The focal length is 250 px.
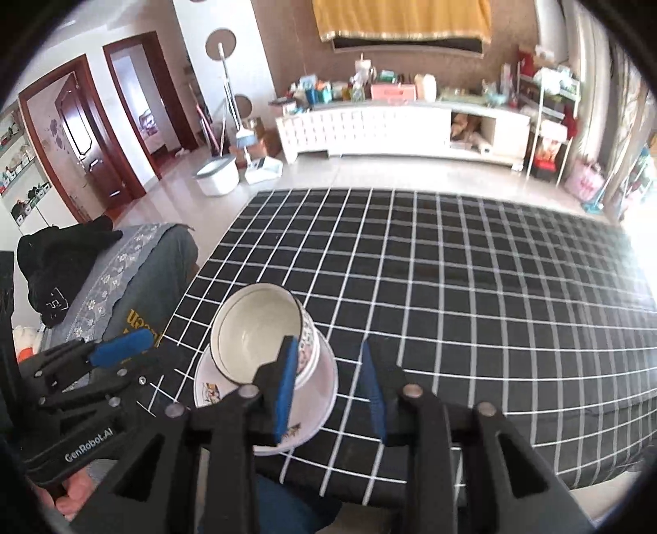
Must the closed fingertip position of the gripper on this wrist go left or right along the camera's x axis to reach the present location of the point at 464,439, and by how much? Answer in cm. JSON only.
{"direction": "right", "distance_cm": 4.2}

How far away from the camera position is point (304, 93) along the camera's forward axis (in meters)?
1.309

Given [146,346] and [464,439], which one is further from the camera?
[146,346]

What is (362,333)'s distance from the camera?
0.339m

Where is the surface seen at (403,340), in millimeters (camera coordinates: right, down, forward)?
(99, 83, 322)

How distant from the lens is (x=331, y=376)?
26.0 centimetres

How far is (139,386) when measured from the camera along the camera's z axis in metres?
0.104

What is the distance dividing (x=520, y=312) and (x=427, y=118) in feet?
4.752

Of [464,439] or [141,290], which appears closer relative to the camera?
[464,439]

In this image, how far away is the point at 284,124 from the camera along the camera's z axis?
1.471 metres

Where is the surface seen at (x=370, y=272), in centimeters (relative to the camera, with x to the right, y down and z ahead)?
(6.7, -1.0, 40.4)

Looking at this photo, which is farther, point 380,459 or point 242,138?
point 242,138

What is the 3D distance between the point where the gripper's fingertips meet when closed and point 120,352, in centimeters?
15.6

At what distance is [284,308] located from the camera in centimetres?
24.5

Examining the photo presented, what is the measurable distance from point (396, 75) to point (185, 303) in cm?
162.2

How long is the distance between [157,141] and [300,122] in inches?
136.11

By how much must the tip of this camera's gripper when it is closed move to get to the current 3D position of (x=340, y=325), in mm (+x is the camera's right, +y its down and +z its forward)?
(15, 30, 223)

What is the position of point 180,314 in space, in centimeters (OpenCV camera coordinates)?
(-28.2, 6.7, 41.4)

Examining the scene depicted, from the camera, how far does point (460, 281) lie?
14.21 inches

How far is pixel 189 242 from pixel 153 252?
133 millimetres

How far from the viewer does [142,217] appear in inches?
70.45

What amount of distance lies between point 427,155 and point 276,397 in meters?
1.816

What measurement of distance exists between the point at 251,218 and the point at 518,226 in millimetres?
604

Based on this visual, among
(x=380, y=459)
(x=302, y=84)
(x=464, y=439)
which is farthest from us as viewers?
(x=302, y=84)

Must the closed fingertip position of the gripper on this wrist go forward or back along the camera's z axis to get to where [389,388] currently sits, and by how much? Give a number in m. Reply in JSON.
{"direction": "back", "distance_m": 0.050}

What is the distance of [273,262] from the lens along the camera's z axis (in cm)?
45.5

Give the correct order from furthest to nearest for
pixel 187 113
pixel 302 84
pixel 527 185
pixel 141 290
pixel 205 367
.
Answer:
1. pixel 187 113
2. pixel 302 84
3. pixel 527 185
4. pixel 141 290
5. pixel 205 367
